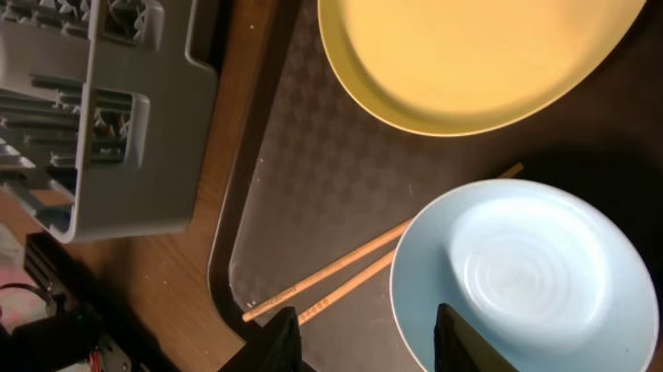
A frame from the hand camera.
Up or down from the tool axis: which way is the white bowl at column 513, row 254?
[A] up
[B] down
B
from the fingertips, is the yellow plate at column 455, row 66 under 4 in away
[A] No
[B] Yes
A
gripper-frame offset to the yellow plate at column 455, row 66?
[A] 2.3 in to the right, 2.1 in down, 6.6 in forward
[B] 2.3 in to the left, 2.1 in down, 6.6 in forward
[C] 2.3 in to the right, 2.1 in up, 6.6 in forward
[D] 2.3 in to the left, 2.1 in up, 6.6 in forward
C
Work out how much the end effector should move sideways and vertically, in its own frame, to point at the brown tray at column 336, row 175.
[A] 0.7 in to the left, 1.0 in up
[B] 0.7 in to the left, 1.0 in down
B
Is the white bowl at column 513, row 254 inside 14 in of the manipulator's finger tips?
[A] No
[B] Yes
B
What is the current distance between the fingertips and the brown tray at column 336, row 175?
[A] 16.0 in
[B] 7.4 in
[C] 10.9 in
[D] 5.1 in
B
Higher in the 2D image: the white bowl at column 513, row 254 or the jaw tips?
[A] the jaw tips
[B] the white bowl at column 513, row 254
B
